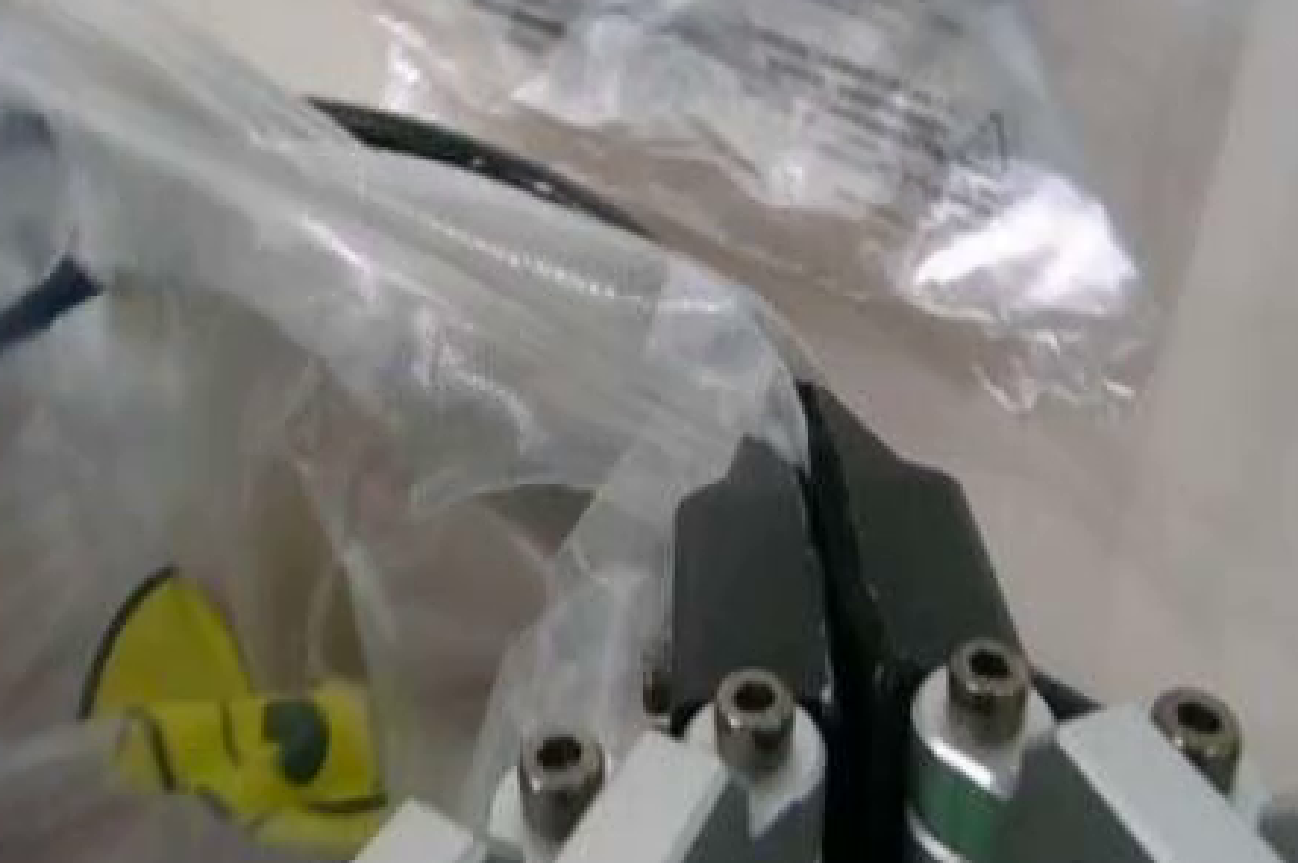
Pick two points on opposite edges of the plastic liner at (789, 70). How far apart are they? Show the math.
Physical span ≈ 31.8 cm
Opposite edges: (389, 70), (1228, 70)
Span in pixels = 1228 - 389 = 839 px
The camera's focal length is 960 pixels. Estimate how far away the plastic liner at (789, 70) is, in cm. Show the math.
Distance = focal length · physical span / span in pixels = 960 · 31.8 / 839 = 36.4 cm
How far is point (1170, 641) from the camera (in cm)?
43.2
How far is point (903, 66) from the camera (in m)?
0.350
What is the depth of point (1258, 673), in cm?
41.9
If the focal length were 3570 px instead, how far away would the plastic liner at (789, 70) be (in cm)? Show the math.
Distance = focal length · physical span / span in pixels = 3570 · 31.8 / 839 = 135.3 cm
